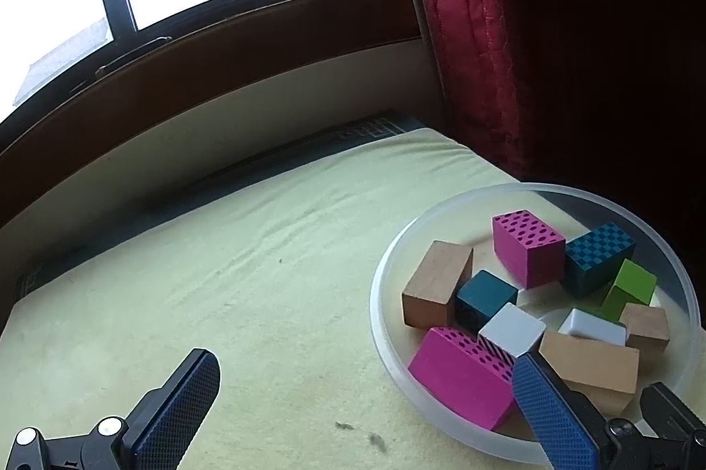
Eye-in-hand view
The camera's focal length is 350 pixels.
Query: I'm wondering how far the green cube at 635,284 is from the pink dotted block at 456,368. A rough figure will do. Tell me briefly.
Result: Estimated: 134 millimetres.
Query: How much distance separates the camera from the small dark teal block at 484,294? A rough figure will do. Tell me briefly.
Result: Around 199 millimetres.
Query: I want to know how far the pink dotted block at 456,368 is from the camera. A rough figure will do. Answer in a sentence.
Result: It's 162 millimetres away.
